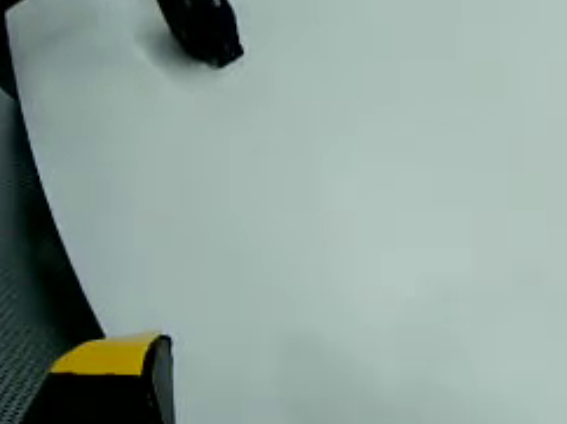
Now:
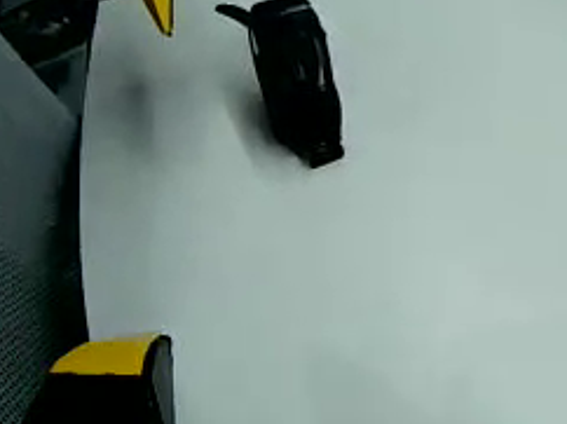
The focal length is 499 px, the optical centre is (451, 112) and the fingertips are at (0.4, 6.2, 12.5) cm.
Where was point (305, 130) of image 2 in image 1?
[209, 37]
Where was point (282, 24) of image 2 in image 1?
out of view
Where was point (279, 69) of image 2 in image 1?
out of view
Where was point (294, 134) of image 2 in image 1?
[199, 44]
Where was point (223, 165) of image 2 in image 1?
[142, 87]
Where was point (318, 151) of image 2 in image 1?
[222, 53]
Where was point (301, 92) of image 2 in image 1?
[200, 6]
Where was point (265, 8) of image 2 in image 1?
out of view
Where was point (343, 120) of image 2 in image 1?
[238, 26]
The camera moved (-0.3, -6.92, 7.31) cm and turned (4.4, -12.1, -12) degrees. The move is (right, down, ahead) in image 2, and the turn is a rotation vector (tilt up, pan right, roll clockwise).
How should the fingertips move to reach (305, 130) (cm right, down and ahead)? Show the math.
In image 1: (209, 37)
Lens distortion: too large to triangulate
Estimated depth ≈ 30.6 cm
Right of the camera ≈ -9.2 cm
Down from the camera ≈ 1.1 cm
From the fingertips = (right, down, depth) − fingertips = (-9.2, 1.1, 30.6) − (0.4, 6.2, 12.5) = (-9.6, -5.1, 18.1) cm
If I closed now, would that point be between the fingertips? no
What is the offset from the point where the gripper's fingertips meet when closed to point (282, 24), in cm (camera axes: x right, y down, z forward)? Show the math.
In image 1: out of view, so can't triangulate
Estimated depth ≈ 28.9 cm
Right of the camera ≈ -10.4 cm
Down from the camera ≈ -5.4 cm
From the fingertips = (right, down, depth) − fingertips = (-10.4, -5.4, 28.9) − (0.4, 6.2, 12.5) = (-10.8, -11.6, 16.4) cm
If I closed now, would that point be between the fingertips? no
